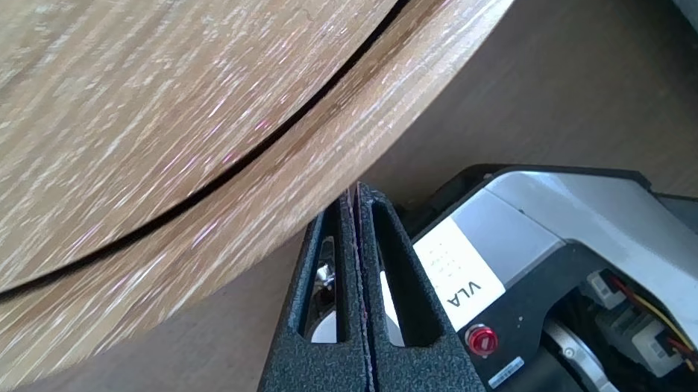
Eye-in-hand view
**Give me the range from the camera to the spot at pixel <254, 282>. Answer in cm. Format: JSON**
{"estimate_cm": 69.7}

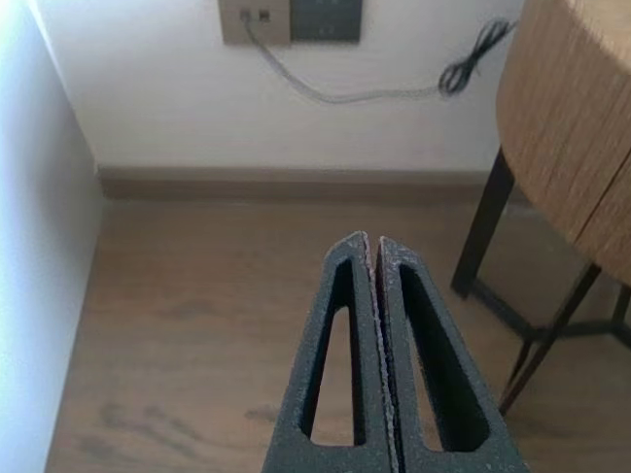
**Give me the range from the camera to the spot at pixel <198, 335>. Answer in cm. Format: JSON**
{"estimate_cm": 94.3}

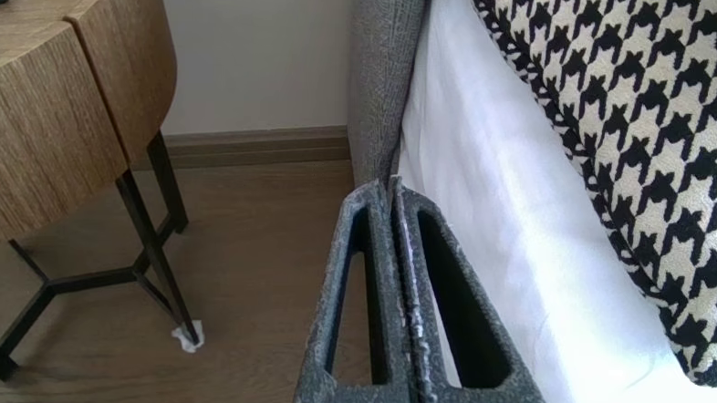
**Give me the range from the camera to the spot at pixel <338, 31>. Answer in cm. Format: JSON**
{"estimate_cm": 97.9}

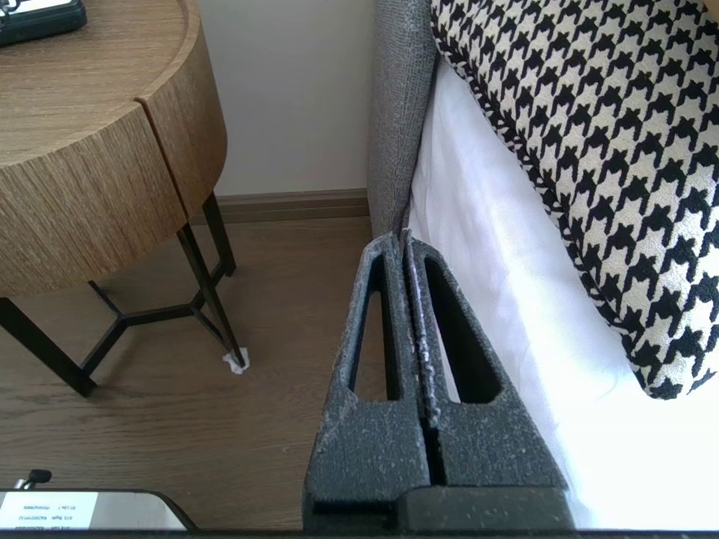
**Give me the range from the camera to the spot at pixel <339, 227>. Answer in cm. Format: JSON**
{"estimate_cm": 114.2}

